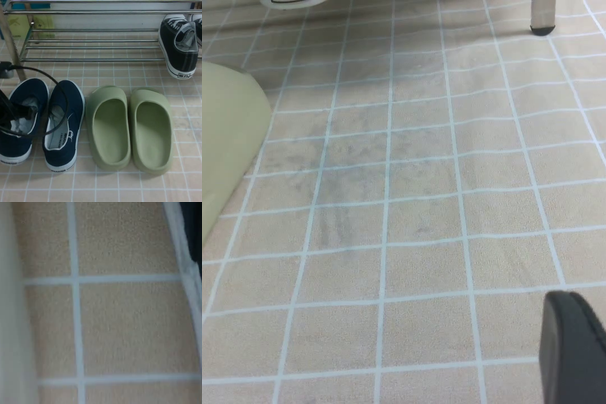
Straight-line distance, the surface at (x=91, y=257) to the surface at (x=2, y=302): four centimetres.
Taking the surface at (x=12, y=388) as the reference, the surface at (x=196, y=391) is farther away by three centimetres.
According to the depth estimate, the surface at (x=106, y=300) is eighteen centimetres from the camera.
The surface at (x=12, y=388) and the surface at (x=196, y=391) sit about seven centimetres from each other.
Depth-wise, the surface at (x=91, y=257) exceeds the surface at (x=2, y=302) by three centimetres.
